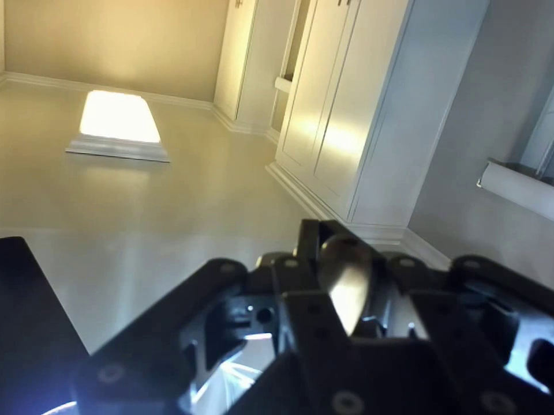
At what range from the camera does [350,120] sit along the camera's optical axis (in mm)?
1884

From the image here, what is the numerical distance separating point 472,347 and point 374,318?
0.04 m

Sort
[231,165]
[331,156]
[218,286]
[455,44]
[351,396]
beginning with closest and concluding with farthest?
[351,396] < [218,286] < [455,44] < [331,156] < [231,165]

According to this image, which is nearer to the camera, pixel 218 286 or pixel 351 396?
pixel 351 396

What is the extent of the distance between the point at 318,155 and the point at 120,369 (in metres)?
2.10

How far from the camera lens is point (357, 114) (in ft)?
6.03

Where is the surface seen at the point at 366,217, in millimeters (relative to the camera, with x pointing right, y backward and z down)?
(390, -1890, 42)

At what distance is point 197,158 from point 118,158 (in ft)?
1.66

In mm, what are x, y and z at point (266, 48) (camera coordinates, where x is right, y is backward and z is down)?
(-92, -3508, -1321)

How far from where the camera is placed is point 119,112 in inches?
113.84

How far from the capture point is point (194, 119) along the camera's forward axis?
3653mm

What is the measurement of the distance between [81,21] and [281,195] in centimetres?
263.1

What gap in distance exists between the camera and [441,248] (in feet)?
5.91

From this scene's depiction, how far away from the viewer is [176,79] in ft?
13.22

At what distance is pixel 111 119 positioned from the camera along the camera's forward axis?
2.68 meters

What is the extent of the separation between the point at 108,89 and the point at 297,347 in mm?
4192

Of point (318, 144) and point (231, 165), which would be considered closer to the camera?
point (318, 144)

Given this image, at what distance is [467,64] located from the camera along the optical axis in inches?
68.80

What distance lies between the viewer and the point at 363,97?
5.912 ft

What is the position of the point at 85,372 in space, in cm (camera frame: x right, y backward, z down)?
(-3.8, -8.2, 3.3)

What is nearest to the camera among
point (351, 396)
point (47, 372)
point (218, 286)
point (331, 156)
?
point (351, 396)

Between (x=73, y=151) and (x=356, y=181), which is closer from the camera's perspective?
(x=356, y=181)

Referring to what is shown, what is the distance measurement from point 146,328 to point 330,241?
0.07 metres
